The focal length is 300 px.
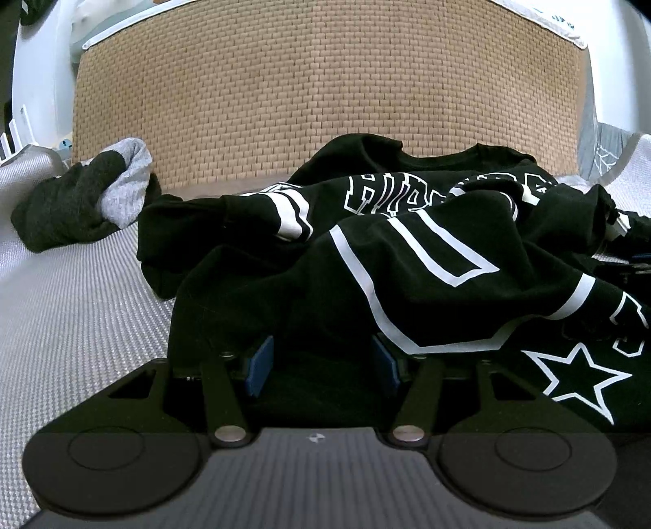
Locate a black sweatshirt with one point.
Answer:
(407, 265)

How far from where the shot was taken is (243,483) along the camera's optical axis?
0.043 metres

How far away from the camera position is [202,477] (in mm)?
43

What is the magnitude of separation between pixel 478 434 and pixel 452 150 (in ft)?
1.517

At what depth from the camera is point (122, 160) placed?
0.341m

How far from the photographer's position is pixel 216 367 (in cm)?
8.7

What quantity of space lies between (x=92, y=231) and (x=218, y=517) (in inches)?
16.15

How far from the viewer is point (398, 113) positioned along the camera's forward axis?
403 mm

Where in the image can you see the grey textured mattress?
(73, 305)

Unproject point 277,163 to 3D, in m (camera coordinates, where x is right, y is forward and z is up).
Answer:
(-0.075, 0.430, 0.164)

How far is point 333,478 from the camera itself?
1.80 inches

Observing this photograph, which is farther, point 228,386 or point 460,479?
point 228,386

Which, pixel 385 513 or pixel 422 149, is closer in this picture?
pixel 385 513

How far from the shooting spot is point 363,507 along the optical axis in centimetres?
3.9

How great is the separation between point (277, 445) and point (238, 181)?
1.398 feet

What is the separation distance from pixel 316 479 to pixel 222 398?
36mm

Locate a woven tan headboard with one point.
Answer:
(326,102)

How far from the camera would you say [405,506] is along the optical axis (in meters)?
0.038

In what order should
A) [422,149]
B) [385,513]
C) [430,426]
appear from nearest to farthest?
1. [385,513]
2. [430,426]
3. [422,149]

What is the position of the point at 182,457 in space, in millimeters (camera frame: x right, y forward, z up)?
(-29, 47, -37)
